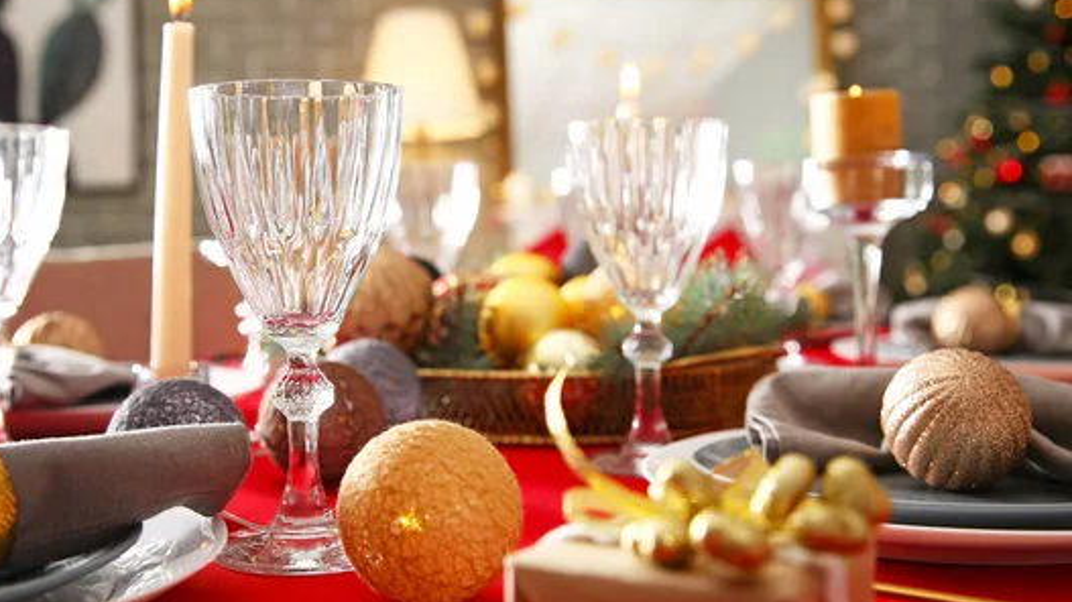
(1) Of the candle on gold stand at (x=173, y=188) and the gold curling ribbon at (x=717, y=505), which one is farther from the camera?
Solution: The candle on gold stand
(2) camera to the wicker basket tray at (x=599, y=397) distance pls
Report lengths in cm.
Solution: 110.8 centimetres
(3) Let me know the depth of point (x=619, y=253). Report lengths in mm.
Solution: 1045 millimetres
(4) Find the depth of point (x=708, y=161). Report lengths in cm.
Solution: 103.0 centimetres
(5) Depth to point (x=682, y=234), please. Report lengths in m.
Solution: 1.035 metres
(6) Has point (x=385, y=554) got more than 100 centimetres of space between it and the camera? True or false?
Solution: False
